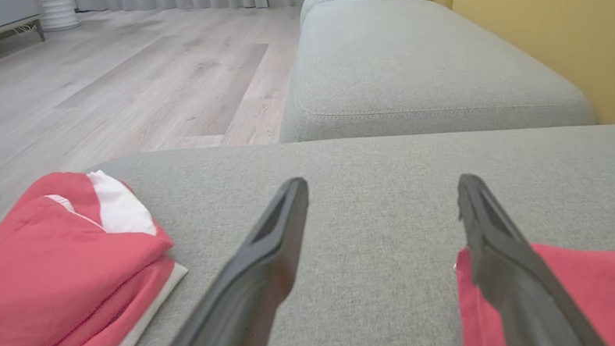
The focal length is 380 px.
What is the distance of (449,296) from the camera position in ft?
0.776

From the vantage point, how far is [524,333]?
2.43 inches

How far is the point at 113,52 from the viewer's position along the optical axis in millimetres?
2363

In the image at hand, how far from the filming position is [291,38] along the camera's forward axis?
8.153 ft

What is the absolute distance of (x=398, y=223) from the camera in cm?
29.9

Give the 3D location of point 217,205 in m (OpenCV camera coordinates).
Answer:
(-0.078, 0.028, 0.360)

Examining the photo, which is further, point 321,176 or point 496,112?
point 496,112

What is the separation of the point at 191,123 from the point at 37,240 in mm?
1181

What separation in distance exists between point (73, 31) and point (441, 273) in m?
3.364

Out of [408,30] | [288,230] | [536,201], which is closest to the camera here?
[288,230]

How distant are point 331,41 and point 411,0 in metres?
0.711

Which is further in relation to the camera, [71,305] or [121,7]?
[121,7]

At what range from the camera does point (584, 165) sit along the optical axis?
33.7cm

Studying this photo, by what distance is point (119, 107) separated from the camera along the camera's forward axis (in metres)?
1.626

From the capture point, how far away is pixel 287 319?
0.243 metres

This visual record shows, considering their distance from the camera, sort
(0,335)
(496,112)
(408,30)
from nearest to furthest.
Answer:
(0,335) < (496,112) < (408,30)

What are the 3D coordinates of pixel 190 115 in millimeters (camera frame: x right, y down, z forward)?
(-422, -215, 1498)

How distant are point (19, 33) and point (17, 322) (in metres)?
3.436

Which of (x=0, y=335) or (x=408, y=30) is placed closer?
(x=0, y=335)

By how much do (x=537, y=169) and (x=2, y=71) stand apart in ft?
8.498

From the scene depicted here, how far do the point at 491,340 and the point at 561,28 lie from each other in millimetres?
809

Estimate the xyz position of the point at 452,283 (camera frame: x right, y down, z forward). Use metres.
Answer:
(0.096, 0.074, 0.244)

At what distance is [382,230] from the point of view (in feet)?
0.970
